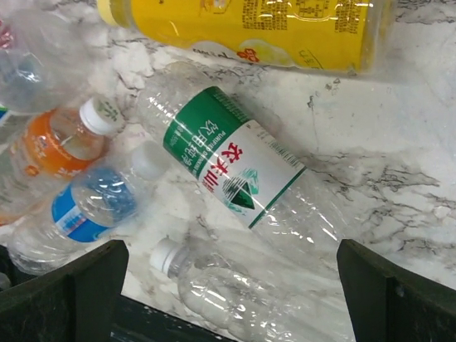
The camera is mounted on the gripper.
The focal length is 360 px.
(1) Measured horizontally, which is nearer the left border of the photo: the orange bottle at 64,140 or the yellow bottle at 325,35?
Solution: the orange bottle
(2) Using a heat-style depth colormap where near is light and far is dark, would the yellow bottle at 325,35 or the orange bottle at 64,140 be the darker patch? Answer the orange bottle at 64,140 or the yellow bottle at 325,35.
Solution: the orange bottle
(3) A robot reported the yellow bottle at 325,35 as the more distant object compared with the orange bottle at 64,140. Was that report accurate?
Solution: no
(4) If things can only be pushed rightward in the camera's view, which of the yellow bottle at 325,35 or the orange bottle at 64,140 should be pushed to widen the gap between them?
Solution: the yellow bottle
